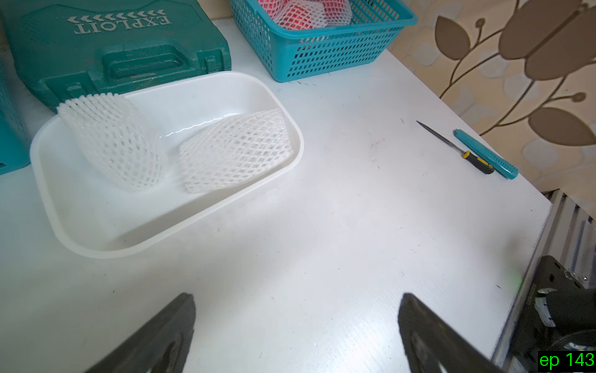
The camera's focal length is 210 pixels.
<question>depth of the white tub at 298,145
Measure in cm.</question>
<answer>around 25.8 cm</answer>
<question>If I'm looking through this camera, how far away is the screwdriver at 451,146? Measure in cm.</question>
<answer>around 43.7 cm</answer>
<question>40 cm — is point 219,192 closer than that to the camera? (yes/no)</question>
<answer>yes</answer>
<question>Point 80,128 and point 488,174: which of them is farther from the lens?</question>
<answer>point 488,174</answer>
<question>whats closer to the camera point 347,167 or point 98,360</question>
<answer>point 98,360</answer>
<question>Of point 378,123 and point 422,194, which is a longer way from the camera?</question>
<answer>point 378,123</answer>
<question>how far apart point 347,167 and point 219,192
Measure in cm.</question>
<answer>around 20.1 cm</answer>
